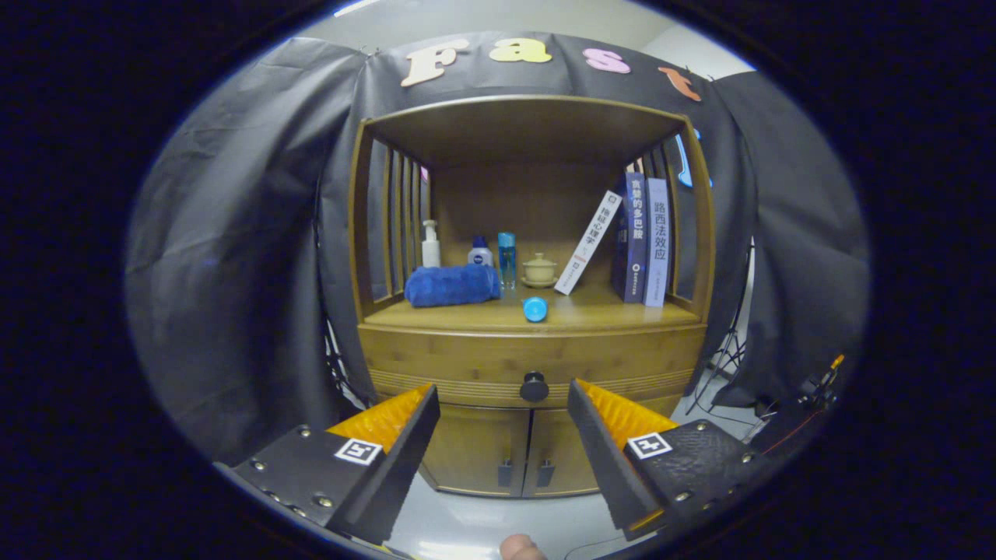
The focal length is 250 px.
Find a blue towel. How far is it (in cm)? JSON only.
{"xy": [451, 285], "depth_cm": 42.9}
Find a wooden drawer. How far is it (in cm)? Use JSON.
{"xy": [638, 364], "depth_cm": 31.9}
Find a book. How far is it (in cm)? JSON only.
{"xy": [600, 222], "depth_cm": 45.2}
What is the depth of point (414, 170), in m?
0.525
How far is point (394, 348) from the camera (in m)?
0.345
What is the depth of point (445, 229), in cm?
65.1
